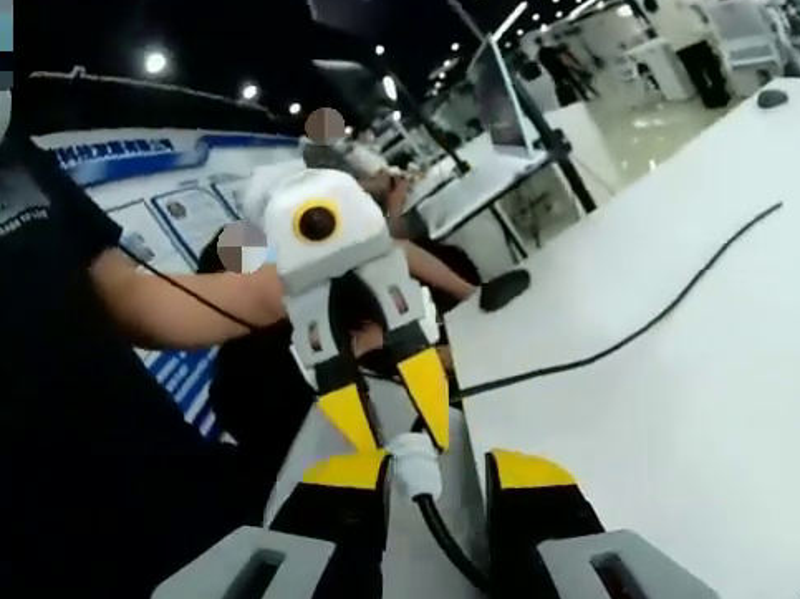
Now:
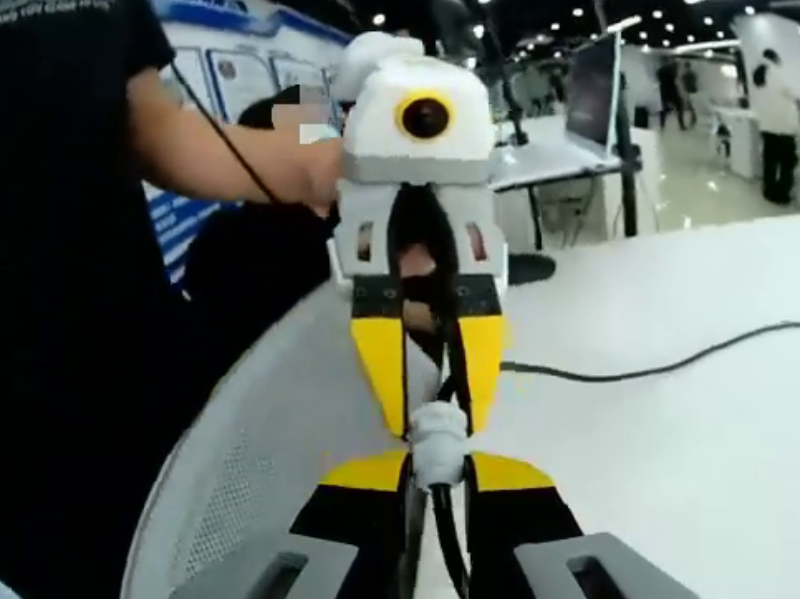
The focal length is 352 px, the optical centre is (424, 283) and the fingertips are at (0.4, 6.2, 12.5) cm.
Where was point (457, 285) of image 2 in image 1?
[390, 339]
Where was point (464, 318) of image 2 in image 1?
[401, 363]
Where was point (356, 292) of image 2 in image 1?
[318, 376]
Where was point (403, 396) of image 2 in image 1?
[374, 439]
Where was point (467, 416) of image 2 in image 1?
[431, 437]
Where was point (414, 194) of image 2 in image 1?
[344, 281]
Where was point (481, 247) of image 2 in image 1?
[402, 301]
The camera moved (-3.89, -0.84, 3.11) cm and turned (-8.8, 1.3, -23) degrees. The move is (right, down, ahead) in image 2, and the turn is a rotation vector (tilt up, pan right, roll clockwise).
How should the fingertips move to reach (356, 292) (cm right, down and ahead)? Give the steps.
In image 1: (318, 376)
Lens distortion: too large to triangulate
Estimated depth ≈ 15.4 cm
Right of the camera = (x - centre x) × depth / focal length = (356 - 424) × 15.4 / 352 = -3.0 cm
Down from the camera = (y - centre y) × depth / focal length = (292 - 283) × 15.4 / 352 = 0.4 cm
From the fingertips = (right, down, depth) - fingertips = (-3.0, 0.4, 15.4) - (0.4, 6.2, 12.5) = (-3.4, -5.8, 2.9) cm
Is that point where the fingertips would close? no
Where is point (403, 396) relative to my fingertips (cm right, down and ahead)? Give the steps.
In image 1: (374, 439)
Lens distortion: too large to triangulate
Estimated depth ≈ 14.5 cm
Right of the camera = (x - centre x) × depth / focal length = (403 - 424) × 14.5 / 352 = -0.9 cm
Down from the camera = (y - centre y) × depth / focal length = (396 - 283) × 14.5 / 352 = 4.7 cm
From the fingertips = (right, down, depth) - fingertips = (-0.9, 4.7, 14.5) - (0.4, 6.2, 12.5) = (-1.3, -1.5, 2.0) cm
Is that point where the fingertips would close? no
